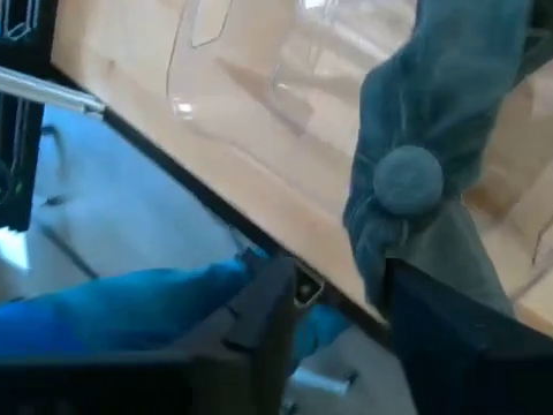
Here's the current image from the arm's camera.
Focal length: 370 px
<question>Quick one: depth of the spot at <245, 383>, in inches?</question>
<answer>2.1 in</answer>
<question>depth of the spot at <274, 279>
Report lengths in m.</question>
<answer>0.088 m</answer>
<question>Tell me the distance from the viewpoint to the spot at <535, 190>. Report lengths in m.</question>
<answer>0.253 m</answer>
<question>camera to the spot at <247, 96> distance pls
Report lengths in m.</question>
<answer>0.362 m</answer>
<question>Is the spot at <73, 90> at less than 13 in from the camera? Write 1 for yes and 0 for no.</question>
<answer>0</answer>
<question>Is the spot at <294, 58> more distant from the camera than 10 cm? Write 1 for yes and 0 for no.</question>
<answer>1</answer>
